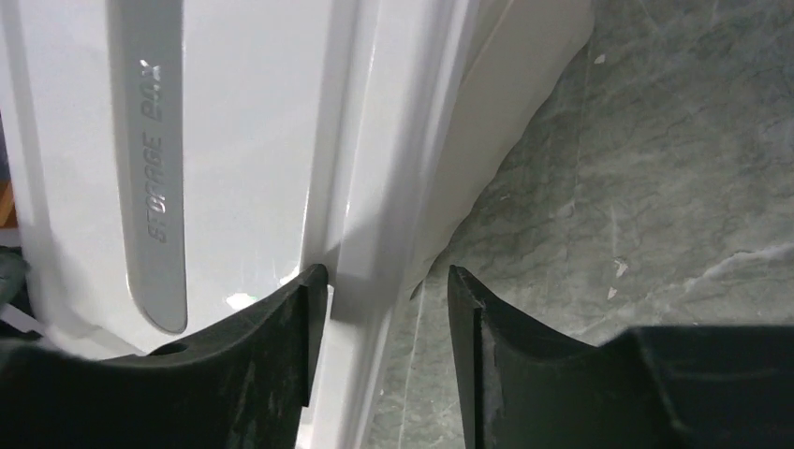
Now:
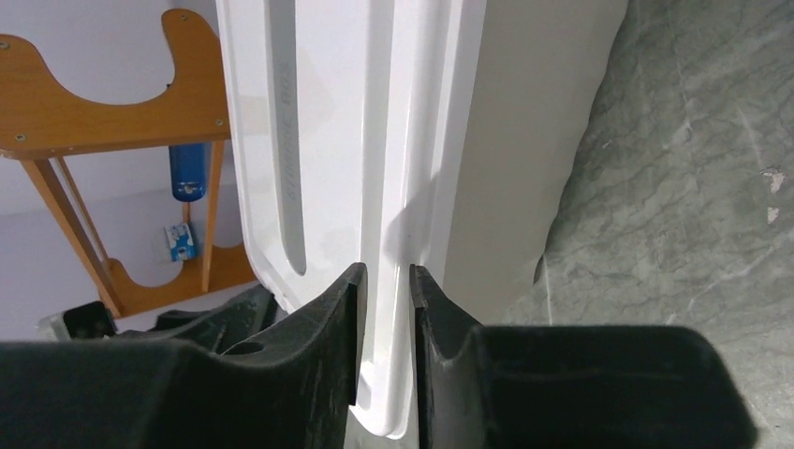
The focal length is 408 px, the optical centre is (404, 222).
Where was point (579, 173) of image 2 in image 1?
[474, 214]
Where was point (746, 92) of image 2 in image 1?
[620, 193]
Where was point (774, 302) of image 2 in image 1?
hidden
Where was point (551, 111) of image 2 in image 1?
[472, 162]
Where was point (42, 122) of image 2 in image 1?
out of view
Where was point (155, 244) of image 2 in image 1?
out of view
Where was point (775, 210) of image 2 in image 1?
[614, 291]
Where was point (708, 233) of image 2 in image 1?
[564, 295]
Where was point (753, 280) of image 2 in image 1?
[586, 339]
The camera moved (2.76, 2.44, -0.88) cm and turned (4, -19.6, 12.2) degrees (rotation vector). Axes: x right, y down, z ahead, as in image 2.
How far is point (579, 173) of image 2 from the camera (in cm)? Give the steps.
Match in image 1: (474, 214)
Lens distortion: small
Corrected for the turn = (474, 214) rotated by (-4, 19.6, -12.2) degrees = (631, 211)
Shift in x = 631 - 579 = 52 px
Pixels from centre = 631 - 404 = 227 px
Depth = (focal length * move right - pixels from centre * move ahead) / shift = (408 * 2.76 - 227 * (-0.88)) / 52 = (1126.08 - (-199.76)) / 52 = 1325.84 / 52 = 25.5 cm
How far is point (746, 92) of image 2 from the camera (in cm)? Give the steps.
Match in image 1: (620, 193)
Lens distortion: small
Corrected for the turn = (620, 193) rotated by (-4, 19.6, -12.2) degrees = (832, 141)
Shift in x = 832 - 746 = 86 px
Pixels from centre = 832 - 404 = 428 px
Depth = (focal length * move right - pixels from centre * move ahead) / shift = (408 * 2.76 - 428 * (-0.88)) / 86 = (1126.08 - (-376.64)) / 86 = 1502.72 / 86 = 17.5 cm
